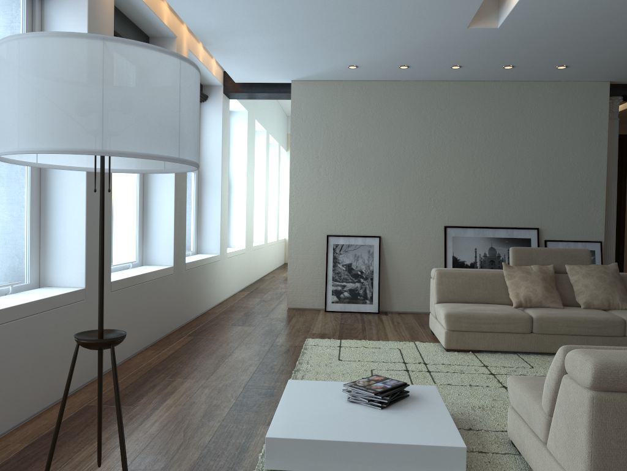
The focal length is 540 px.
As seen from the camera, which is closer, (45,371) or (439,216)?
(45,371)

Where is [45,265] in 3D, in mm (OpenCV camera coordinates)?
(-1847, 209, 3744)

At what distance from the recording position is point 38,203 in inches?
146

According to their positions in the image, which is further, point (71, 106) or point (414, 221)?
point (414, 221)

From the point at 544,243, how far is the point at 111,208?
5291mm

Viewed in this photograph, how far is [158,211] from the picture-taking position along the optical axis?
18.2 ft

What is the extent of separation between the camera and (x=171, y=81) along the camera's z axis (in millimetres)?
1815

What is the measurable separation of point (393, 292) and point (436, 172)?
65.0 inches

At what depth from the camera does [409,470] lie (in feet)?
7.95

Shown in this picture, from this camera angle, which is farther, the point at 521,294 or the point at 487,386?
the point at 521,294

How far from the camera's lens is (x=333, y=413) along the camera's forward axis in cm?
279

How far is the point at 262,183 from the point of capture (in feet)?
36.9

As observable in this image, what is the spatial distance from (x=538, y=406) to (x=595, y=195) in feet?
17.4

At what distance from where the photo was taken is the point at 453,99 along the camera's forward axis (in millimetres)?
6960

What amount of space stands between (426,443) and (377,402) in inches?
19.0

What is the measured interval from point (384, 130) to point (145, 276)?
3708mm

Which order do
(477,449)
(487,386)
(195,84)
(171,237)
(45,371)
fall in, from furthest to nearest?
1. (171,237)
2. (487,386)
3. (45,371)
4. (477,449)
5. (195,84)

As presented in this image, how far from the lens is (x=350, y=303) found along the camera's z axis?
6956 millimetres

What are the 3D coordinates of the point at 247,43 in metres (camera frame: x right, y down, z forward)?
(-0.68, -2.00, 5.65)

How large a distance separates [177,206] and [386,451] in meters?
3.85

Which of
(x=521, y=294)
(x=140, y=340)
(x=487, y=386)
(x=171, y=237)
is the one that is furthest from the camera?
(x=171, y=237)

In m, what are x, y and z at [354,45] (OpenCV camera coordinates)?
(0.43, -1.97, 5.63)

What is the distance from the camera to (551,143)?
689 cm
